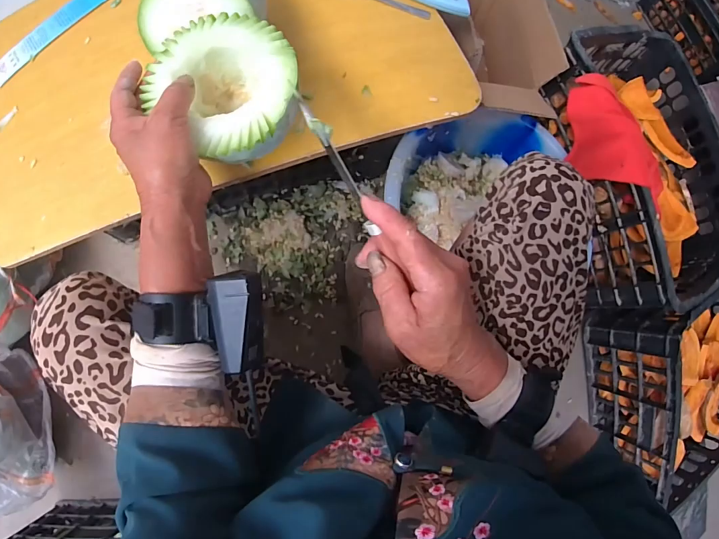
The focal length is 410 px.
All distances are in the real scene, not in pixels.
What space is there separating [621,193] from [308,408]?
575 mm

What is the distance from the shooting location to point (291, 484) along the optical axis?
231 mm

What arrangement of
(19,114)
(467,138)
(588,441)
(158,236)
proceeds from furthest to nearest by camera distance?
(467,138) → (19,114) → (588,441) → (158,236)

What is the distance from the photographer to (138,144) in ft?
0.81

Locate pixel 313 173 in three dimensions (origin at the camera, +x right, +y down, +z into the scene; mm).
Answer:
(-73, -159, 668)

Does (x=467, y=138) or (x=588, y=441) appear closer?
(x=588, y=441)

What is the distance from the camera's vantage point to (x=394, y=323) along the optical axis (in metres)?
0.28

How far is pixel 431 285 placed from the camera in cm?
26.7

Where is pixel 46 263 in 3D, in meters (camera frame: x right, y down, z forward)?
(-0.517, -0.010, 0.546)

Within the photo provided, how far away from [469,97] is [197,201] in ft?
1.05

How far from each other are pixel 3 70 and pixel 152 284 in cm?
42.1

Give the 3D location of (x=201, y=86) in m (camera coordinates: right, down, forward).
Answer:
(-0.128, -0.157, 0.305)

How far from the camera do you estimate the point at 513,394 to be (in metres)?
0.30

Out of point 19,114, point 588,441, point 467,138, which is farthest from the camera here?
point 467,138

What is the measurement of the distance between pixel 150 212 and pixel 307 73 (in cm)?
24.4

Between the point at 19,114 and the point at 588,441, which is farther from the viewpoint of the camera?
the point at 19,114

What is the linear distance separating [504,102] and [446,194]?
190 mm

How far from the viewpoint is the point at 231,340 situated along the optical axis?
26.6 cm

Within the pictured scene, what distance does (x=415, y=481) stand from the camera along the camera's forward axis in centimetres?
22.5

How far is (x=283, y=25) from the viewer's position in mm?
403

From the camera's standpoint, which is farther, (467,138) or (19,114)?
(467,138)

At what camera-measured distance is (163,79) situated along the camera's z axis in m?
0.27

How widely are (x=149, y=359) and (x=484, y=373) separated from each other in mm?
241
